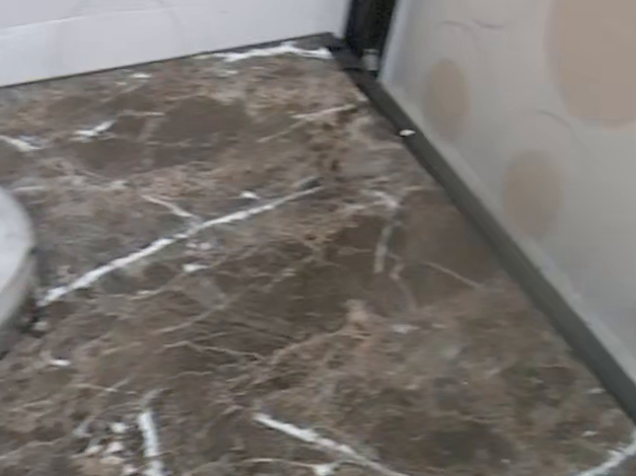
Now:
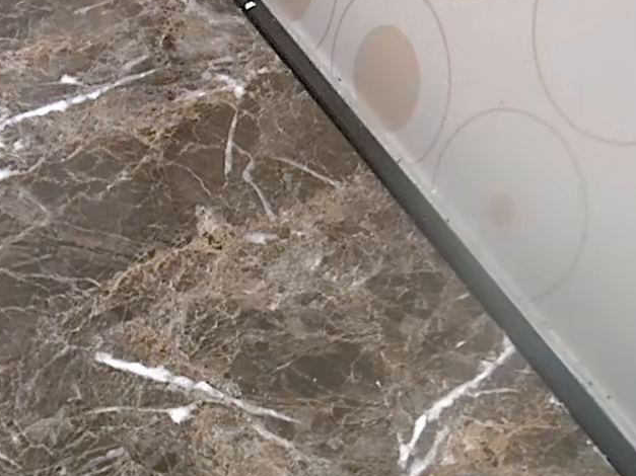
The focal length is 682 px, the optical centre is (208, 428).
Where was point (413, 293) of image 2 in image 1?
[545, 384]
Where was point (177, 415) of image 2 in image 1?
[320, 470]
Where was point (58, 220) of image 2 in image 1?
[233, 305]
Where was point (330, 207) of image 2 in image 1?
[469, 304]
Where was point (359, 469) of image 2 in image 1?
out of view
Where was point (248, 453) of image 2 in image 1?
out of view
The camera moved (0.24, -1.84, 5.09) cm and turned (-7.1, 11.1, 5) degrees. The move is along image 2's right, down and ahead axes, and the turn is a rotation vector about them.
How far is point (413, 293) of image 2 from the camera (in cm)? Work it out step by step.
Match in image 1: (545, 384)
Lens distortion: small, but non-square pixels can throw off triangulation
Depth by eye: about 32.5 cm
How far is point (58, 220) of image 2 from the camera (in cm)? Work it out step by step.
Match in image 1: (233, 305)
Lens distortion: small, but non-square pixels can throw off triangulation
Depth by eye: about 30.9 cm
